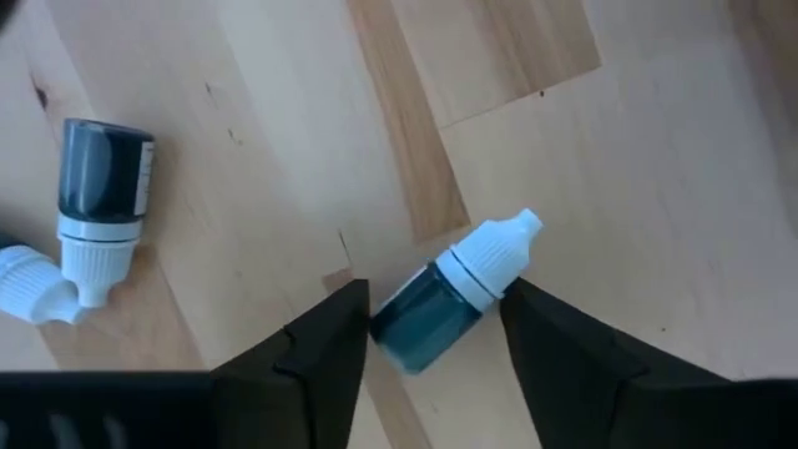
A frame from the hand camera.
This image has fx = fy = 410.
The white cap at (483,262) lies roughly 25 millimetres from the fingertips.
